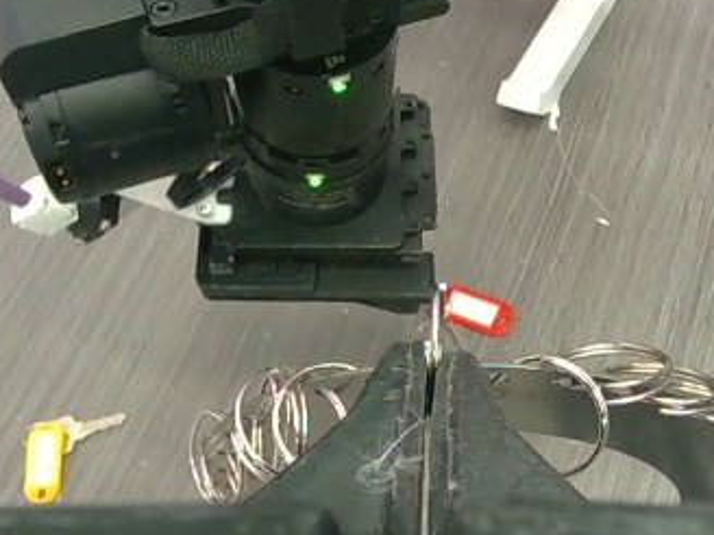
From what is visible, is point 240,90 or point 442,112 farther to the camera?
point 442,112

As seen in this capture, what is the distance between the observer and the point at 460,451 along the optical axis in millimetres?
95

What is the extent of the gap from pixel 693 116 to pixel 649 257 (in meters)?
0.106

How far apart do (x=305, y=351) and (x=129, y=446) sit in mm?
118

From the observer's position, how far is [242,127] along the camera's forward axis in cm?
30.3

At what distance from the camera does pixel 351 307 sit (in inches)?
20.50

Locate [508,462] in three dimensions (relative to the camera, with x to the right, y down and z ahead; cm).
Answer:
(1.6, 2.1, 9.1)

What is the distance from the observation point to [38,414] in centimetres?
54.7

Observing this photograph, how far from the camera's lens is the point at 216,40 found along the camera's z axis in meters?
0.243

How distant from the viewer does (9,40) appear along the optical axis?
24.1cm

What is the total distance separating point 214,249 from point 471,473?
27.8 centimetres

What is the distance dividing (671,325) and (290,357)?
0.222 m

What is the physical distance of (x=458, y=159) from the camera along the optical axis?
0.553 m

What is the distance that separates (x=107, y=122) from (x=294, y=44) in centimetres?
6.3

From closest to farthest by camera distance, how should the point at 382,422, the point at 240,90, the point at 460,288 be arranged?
1. the point at 382,422
2. the point at 240,90
3. the point at 460,288

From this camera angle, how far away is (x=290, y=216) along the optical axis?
13.58 inches

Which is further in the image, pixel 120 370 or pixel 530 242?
pixel 120 370

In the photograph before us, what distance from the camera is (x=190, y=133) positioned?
269 mm

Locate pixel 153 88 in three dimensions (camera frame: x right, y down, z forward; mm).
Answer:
(-60, -53, 258)

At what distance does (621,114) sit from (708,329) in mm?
158

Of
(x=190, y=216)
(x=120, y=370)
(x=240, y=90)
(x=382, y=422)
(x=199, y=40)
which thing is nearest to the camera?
(x=382, y=422)

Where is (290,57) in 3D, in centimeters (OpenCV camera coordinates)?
(-1.9, -6.1, 25.3)

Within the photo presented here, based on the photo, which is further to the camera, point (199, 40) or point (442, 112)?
point (442, 112)
